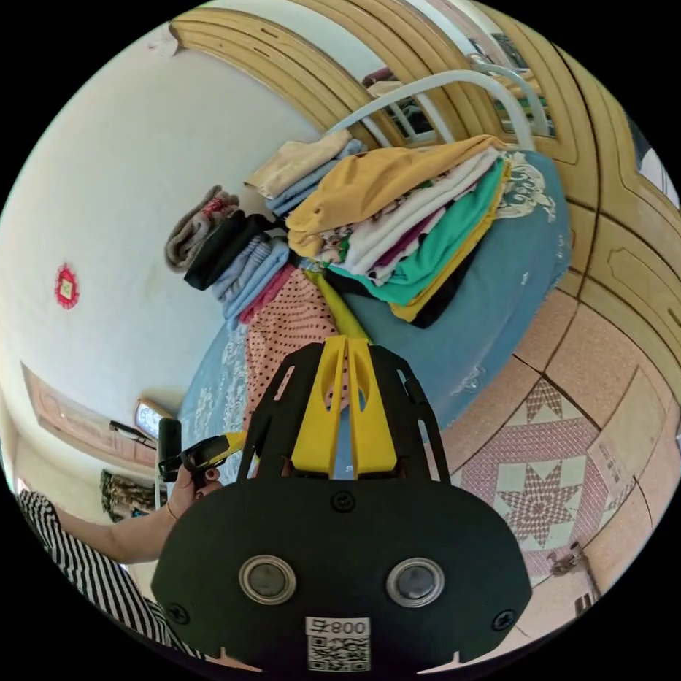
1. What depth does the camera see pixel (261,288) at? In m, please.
0.515 metres
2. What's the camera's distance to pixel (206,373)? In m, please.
0.846 metres
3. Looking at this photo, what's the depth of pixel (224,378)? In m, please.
0.657 metres
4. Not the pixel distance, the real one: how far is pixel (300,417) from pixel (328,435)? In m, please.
0.013 metres
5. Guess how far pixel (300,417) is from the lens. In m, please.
0.073 metres
